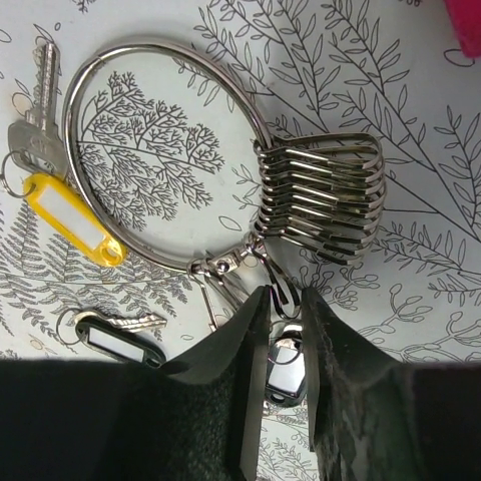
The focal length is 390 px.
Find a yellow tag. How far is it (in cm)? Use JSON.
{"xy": [51, 199], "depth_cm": 15.9}
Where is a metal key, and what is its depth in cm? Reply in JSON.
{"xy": [34, 135], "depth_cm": 14.8}
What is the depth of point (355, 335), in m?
0.095
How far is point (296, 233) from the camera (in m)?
0.134
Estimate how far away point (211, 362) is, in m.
0.077
